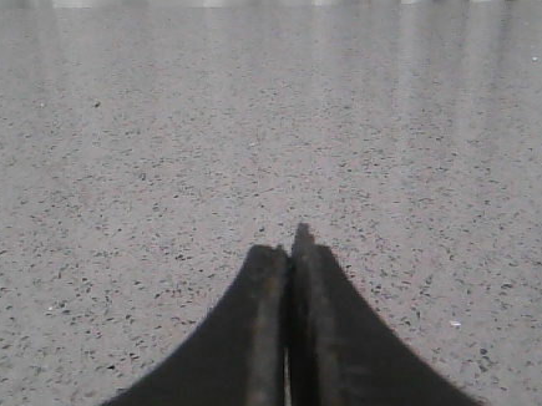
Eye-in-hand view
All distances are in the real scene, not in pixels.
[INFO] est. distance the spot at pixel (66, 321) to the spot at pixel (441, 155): 223 millimetres
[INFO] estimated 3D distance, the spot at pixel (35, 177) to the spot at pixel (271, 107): 162 millimetres
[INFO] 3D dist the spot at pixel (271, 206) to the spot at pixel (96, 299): 97 millimetres
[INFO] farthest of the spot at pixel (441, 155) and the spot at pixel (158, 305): The spot at pixel (441, 155)
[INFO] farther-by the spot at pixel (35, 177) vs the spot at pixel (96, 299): 91 millimetres
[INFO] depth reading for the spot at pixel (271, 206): 307 millimetres
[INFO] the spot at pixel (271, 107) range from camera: 424 millimetres
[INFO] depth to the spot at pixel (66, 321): 237 millimetres
